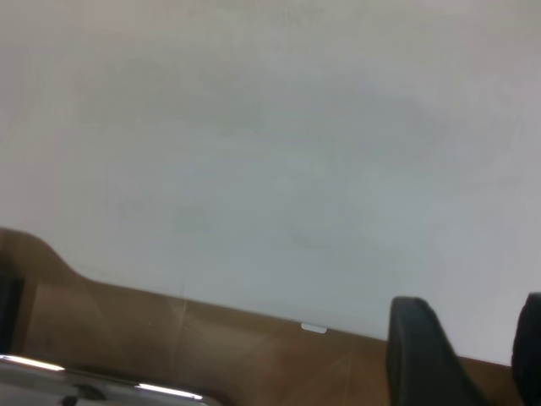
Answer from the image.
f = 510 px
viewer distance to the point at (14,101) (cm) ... 42
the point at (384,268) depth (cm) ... 40
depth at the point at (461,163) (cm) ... 42
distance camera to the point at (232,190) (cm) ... 41
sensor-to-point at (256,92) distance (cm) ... 43
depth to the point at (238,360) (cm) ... 39
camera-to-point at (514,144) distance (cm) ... 43
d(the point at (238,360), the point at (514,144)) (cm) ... 28
